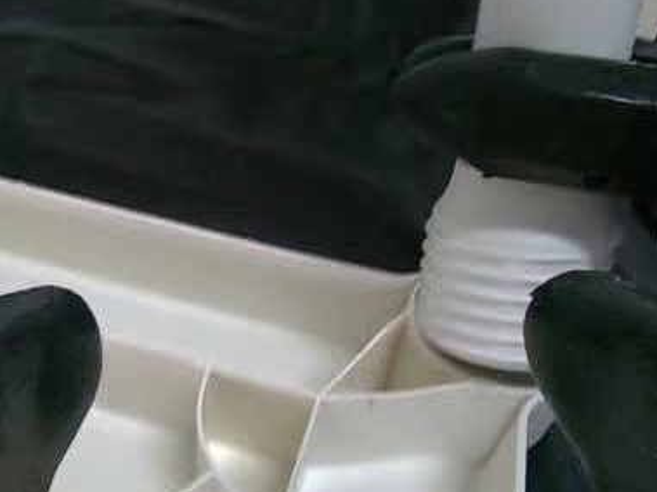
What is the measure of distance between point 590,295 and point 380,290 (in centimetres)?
13.7

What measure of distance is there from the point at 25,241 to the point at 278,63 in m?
0.24

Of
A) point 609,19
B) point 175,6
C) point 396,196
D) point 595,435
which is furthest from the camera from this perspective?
point 175,6

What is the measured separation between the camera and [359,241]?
0.30m

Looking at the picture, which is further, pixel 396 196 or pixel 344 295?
pixel 396 196

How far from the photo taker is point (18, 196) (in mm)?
228

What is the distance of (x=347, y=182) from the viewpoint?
33.7 centimetres

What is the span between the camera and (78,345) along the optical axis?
8.6cm

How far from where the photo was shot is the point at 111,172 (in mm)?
316

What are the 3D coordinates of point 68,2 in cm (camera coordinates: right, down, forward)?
(-17.7, -16.6, 46.3)

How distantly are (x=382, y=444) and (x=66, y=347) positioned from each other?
13.9 centimetres

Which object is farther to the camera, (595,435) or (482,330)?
(482,330)

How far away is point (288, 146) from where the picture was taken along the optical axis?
356 millimetres

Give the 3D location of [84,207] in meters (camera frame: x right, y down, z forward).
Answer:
(-0.081, -0.013, 0.224)

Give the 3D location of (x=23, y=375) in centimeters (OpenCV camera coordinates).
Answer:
(-3.2, 1.4, 7.1)

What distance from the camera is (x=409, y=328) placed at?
0.23 metres

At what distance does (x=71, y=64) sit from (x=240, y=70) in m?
0.10

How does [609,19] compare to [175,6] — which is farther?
[175,6]

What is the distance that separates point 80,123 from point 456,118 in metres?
0.23

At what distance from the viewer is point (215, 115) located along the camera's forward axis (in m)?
0.37

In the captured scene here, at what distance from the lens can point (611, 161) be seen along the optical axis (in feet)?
0.58

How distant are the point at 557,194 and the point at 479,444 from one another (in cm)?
7.6

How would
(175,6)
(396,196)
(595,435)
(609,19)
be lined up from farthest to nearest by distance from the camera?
1. (175,6)
2. (396,196)
3. (609,19)
4. (595,435)
